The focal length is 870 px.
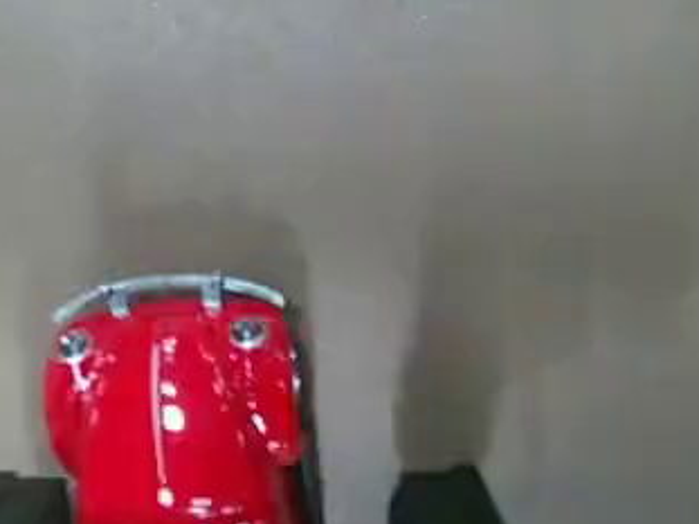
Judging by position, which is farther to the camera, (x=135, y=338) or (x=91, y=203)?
(x=91, y=203)

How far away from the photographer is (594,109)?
16.0 centimetres

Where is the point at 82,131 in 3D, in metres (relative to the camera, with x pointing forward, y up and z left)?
(0.161, 0.025, 0.051)

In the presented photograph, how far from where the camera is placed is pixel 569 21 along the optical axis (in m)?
0.16

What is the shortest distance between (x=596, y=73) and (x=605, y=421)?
6.7 centimetres

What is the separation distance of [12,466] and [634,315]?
12.8cm

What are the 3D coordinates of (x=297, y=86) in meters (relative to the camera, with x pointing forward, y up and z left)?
(0.159, 0.032, 0.010)

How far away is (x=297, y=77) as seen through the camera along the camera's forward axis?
15.9 cm

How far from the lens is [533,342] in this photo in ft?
0.56

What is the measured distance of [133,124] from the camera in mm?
161

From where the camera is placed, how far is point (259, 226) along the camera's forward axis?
16.5 cm

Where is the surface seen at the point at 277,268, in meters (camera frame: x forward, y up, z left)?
(0.167, -0.001, 0.014)

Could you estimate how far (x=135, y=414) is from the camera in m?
0.14

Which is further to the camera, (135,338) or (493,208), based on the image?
(493,208)

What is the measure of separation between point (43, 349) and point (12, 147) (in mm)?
41

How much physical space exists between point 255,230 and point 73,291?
0.04 m

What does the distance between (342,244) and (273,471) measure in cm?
4.4

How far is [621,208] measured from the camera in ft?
0.54

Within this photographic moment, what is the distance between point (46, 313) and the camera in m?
0.17

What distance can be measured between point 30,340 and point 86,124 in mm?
45
